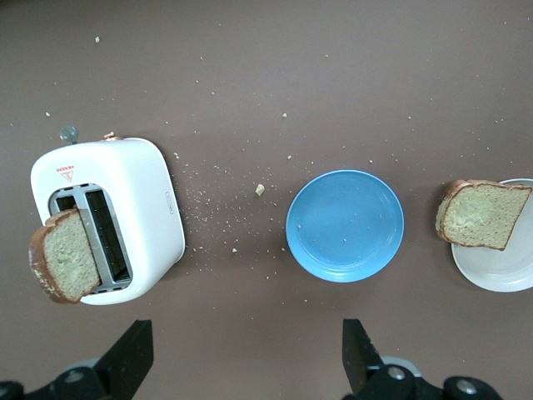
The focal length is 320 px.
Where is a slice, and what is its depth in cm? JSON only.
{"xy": [62, 260], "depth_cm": 38.1}
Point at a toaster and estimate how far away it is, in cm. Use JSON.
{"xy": [115, 178], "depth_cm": 40.8}
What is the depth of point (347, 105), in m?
0.52
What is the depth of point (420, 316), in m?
0.59
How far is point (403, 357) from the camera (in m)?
0.61
